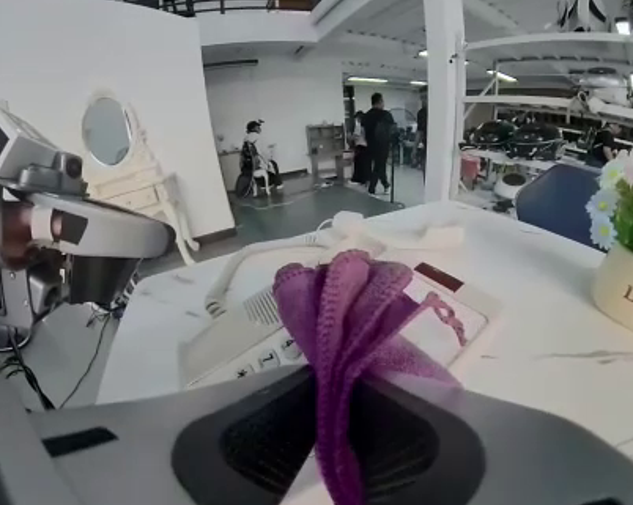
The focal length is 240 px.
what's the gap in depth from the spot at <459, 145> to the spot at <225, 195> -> Roughly 0.65 meters.
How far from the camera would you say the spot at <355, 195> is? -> Roughly 3.47 meters.
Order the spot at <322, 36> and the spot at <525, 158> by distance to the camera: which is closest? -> The spot at <525, 158>.
